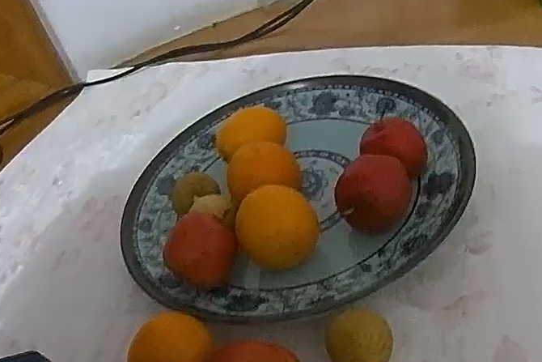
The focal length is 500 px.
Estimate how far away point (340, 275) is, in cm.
20.2
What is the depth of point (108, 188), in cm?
31.0
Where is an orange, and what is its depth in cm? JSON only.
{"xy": [274, 217], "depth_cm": 19.8}
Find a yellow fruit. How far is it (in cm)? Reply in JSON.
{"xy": [256, 122], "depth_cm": 24.8}
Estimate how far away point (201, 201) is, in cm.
22.9
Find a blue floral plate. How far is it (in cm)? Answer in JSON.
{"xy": [328, 115], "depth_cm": 28.3}
